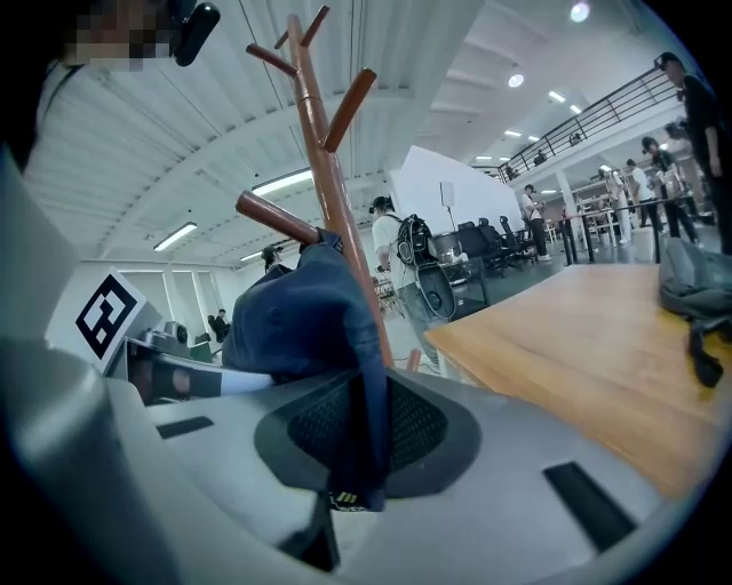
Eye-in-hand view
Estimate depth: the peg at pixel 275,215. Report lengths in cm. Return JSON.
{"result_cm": 11.9}
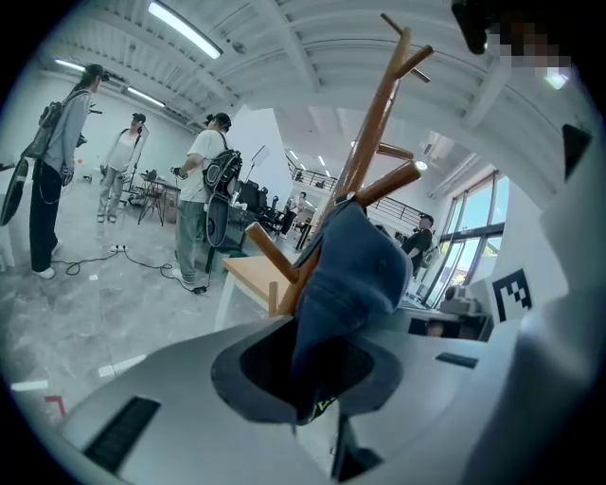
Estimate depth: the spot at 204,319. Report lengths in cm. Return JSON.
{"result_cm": 101.6}
